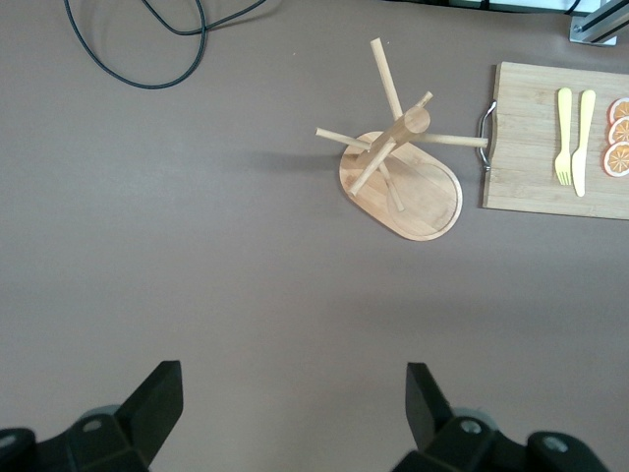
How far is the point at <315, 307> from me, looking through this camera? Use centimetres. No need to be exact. 65
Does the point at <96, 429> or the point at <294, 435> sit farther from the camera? point at <294, 435>
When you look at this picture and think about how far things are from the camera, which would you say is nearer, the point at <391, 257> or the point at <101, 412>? point at <101, 412>
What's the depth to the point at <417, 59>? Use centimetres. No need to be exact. 63
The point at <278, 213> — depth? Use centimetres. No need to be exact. 63
